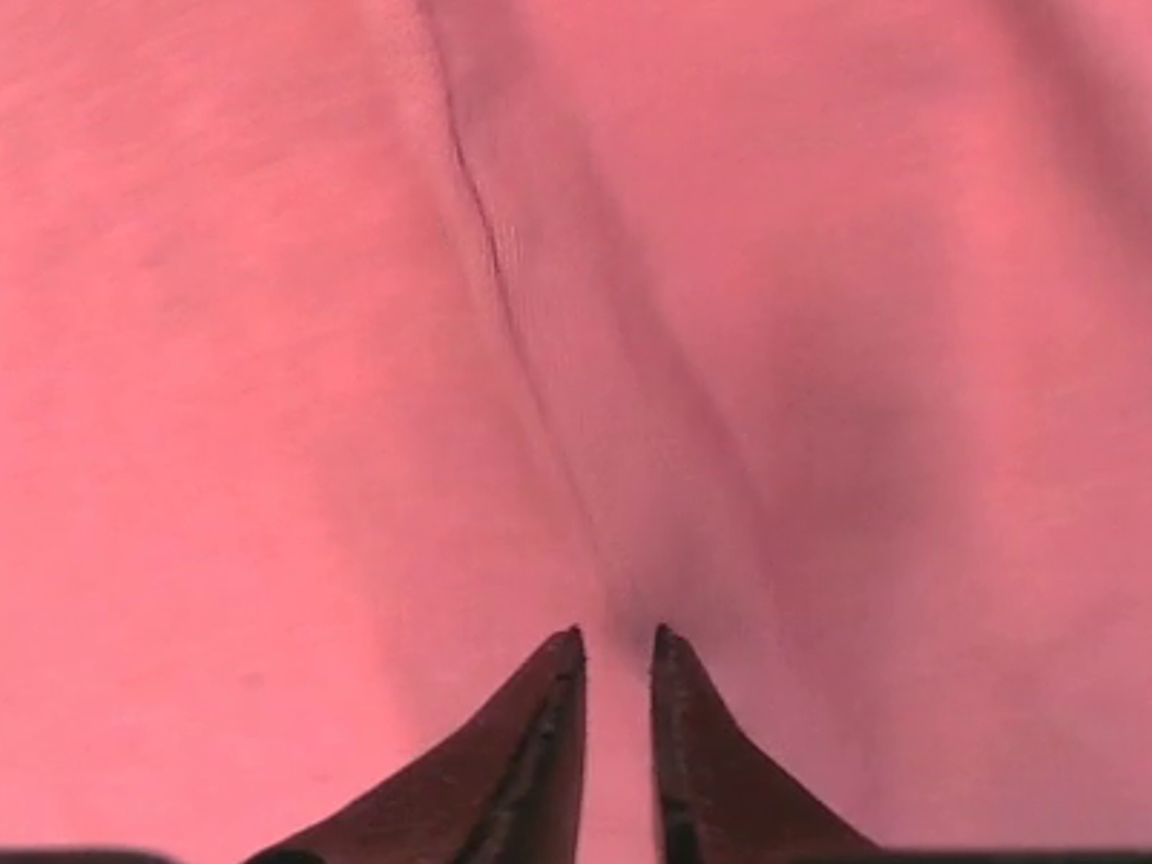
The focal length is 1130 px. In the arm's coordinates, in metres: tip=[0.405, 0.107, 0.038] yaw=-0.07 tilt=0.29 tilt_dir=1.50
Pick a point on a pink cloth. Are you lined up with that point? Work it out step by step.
Pink cloth: at (142, 265)
Where the gripper would land: (620, 556)
Error right in the picture ≈ -0.059 m
Error up in the picture ≈ 0.046 m
Picture right, in the arm's axes = (cos(yaw), sin(yaw)) = (cos(-0.07), sin(-0.07)) = (0.998, -0.070)
Picture up, in the arm's axes = (-sin(yaw), cos(yaw)) = (0.070, 0.998)
Move = error right × picture right + error up × picture up = -0.059 × (0.998, -0.070) + 0.046 × (0.070, 0.998) = (-0.056, 0.050) m
New position = tip + move = (0.405, 0.107) + (-0.056, 0.050) = (0.349, 0.157) m
Distance to move = √((-0.056)² + 0.050²) = 0.075 m
Lined up (within 0.02 m)? 0.075 ≥ 0.02, so no
